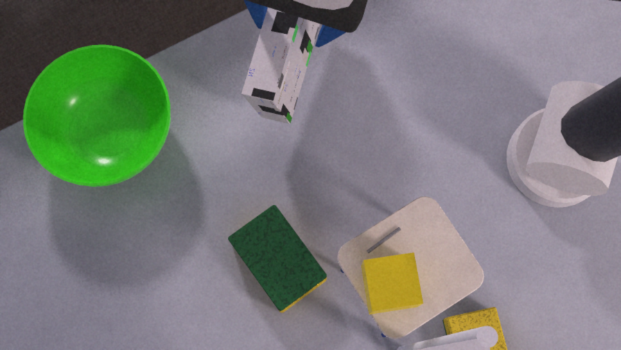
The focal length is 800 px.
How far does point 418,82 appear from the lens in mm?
969

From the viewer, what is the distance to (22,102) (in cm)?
133.9

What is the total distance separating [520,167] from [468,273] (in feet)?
0.599

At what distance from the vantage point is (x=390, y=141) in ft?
3.124

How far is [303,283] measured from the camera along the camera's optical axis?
0.875m

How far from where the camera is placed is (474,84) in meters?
0.968

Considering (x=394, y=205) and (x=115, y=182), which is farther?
(x=394, y=205)

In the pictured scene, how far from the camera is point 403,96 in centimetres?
96.5

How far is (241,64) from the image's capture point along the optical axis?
3.205 ft

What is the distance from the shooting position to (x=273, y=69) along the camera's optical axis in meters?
0.835

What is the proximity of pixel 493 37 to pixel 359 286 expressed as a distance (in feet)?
1.261

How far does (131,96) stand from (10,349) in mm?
321

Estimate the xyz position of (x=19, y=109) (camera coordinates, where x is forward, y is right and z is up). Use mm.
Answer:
(1356, -493, 111)

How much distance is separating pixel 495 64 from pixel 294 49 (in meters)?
0.270

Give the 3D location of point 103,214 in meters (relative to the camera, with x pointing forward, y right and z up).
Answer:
(0.935, -0.242, -0.046)

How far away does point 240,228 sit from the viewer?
0.890 metres

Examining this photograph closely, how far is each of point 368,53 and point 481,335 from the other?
58.8 centimetres

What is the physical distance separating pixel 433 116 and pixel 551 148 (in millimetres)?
175

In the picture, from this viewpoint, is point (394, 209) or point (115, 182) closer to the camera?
point (115, 182)

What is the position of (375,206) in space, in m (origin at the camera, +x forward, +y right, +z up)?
(0.934, 0.077, -0.037)
